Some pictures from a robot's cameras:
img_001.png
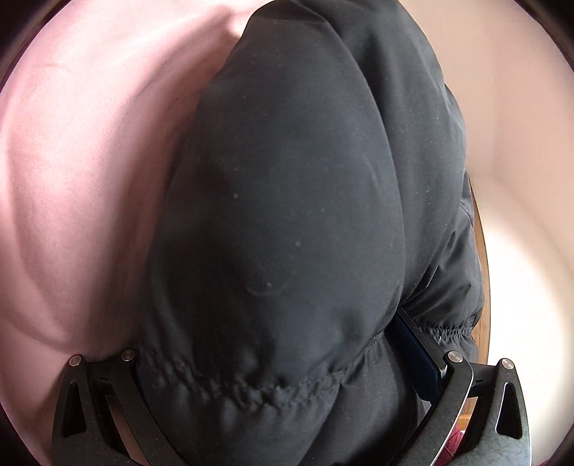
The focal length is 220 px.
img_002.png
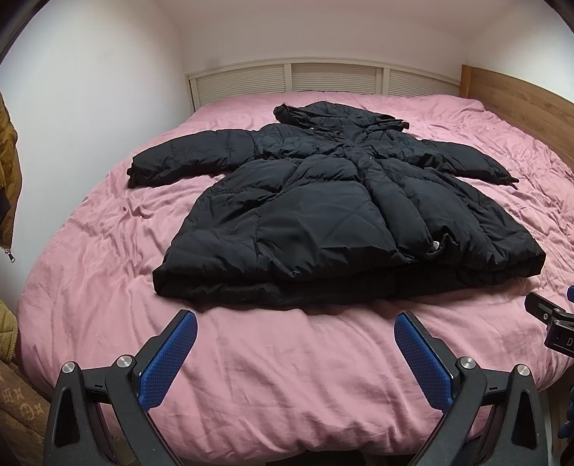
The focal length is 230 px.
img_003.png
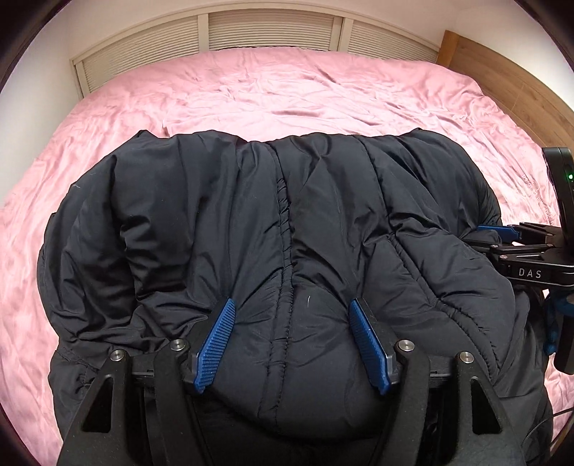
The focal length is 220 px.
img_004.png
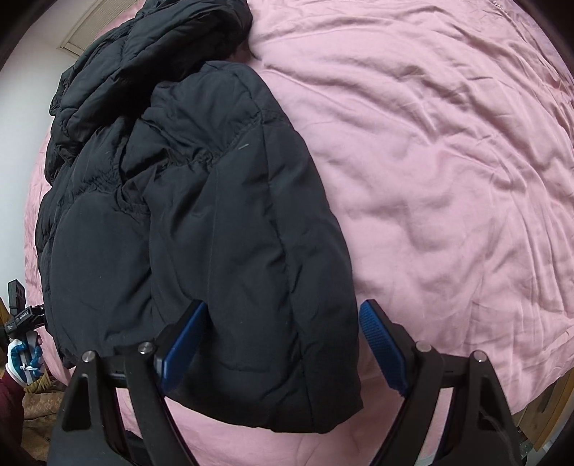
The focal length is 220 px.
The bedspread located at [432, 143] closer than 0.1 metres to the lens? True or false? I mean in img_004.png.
False.
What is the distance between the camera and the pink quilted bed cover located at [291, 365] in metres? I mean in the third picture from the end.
The pink quilted bed cover located at [291, 365] sits about 0.197 metres away.
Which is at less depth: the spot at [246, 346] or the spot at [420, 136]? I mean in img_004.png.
The spot at [246, 346] is in front.
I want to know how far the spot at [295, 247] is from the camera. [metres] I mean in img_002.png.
0.258 metres.
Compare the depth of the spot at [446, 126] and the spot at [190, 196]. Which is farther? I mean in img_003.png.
The spot at [446, 126] is the more distant one.
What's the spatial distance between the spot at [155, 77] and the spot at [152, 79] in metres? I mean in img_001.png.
approx 0.001 metres
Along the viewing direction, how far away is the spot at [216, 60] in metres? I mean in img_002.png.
About 1.449 metres from the camera.
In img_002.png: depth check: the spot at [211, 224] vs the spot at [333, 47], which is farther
The spot at [333, 47] is the farther one.
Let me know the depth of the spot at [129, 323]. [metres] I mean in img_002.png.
Its depth is about 0.238 metres.
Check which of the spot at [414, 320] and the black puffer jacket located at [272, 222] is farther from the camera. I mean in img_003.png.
I'd go with the black puffer jacket located at [272, 222].
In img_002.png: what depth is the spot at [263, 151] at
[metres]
The depth is 0.522 metres.
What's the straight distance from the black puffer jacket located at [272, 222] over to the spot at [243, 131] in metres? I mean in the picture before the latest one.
About 0.240 metres.
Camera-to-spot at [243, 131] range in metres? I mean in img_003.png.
Estimated at 0.299 metres.
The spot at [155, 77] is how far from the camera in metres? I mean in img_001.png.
0.052 metres or so.
